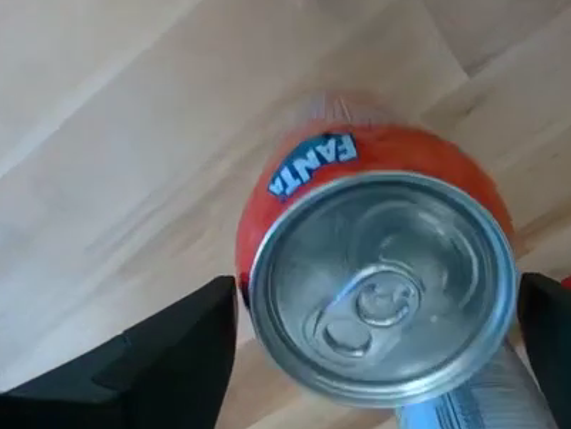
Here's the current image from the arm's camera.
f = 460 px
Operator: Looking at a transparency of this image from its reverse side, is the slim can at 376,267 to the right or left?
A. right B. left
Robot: B
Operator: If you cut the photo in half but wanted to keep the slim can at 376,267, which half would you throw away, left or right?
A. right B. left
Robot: B
